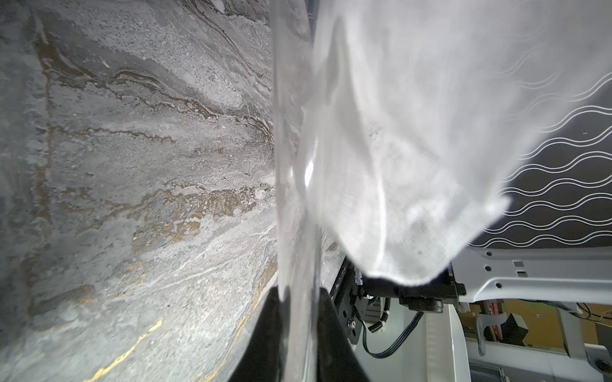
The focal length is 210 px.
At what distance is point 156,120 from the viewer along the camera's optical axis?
18.2 cm

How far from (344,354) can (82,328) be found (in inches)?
6.27

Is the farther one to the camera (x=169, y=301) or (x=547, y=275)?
(x=547, y=275)

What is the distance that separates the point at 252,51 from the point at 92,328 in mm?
310

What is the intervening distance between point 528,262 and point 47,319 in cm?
43.1

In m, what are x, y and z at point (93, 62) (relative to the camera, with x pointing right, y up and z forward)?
(-0.153, 0.081, 0.157)

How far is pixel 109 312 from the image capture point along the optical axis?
0.136 metres

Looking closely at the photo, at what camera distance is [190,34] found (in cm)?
22.6

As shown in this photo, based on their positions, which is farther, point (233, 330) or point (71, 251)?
point (233, 330)

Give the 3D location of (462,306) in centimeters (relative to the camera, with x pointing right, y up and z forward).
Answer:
(21.8, -15.8, 28.7)

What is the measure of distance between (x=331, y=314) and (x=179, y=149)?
0.182 metres

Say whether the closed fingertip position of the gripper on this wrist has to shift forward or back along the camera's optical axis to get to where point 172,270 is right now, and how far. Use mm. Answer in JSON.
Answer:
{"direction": "forward", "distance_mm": 72}

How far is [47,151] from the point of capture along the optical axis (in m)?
0.130

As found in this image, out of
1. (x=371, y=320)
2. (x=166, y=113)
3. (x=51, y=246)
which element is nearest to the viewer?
(x=51, y=246)

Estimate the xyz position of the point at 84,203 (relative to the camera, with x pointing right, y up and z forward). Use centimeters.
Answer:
(-14.0, -1.4, 13.8)

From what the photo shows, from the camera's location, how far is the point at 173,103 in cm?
19.6

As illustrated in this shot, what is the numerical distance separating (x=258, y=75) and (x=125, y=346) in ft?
0.961

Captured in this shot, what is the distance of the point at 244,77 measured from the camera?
275 millimetres

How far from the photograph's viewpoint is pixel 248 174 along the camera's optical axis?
247 mm

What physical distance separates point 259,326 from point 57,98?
18.5cm

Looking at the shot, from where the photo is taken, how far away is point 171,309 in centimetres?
16.2

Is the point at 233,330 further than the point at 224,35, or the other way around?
the point at 224,35

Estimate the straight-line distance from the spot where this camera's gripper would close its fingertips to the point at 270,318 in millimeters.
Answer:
23

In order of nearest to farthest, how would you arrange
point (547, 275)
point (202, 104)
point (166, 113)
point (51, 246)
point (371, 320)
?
point (51, 246)
point (166, 113)
point (202, 104)
point (547, 275)
point (371, 320)

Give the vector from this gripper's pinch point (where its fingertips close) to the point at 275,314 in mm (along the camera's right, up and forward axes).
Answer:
(-9, 5, -18)

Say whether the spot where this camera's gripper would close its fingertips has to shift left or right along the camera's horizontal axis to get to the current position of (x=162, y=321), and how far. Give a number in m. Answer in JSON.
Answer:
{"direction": "left", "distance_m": 0.101}

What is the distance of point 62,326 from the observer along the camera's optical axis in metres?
0.120
